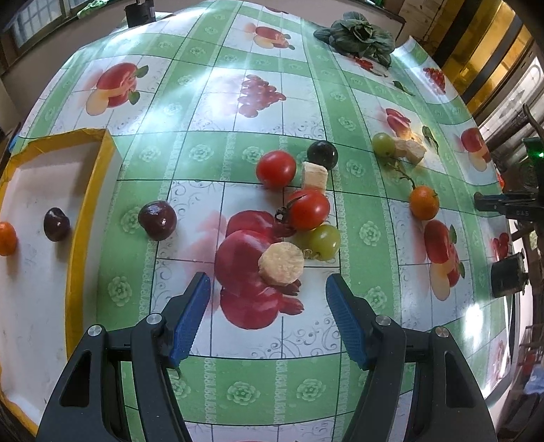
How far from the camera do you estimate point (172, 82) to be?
21.6cm

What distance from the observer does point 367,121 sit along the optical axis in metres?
0.244

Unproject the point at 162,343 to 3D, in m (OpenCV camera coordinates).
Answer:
(-0.039, 0.044, 0.062)

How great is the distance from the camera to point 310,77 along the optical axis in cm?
26.4

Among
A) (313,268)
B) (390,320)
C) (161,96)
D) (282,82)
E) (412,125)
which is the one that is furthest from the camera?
(412,125)

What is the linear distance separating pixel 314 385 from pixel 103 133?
25.9 centimetres

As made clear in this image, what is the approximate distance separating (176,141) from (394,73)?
1.612ft

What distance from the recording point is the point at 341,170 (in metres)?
0.201

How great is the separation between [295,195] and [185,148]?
0.114m

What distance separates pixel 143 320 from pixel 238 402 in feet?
0.341

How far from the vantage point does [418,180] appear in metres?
0.221

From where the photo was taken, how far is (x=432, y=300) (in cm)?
16.5

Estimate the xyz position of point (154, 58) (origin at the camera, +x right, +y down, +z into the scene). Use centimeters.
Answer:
(-16.1, -22.7, 20.6)

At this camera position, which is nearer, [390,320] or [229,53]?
[390,320]

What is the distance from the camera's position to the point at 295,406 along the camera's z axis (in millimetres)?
117

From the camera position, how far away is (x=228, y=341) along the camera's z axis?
13.1 cm

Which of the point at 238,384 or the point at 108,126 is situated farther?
the point at 108,126
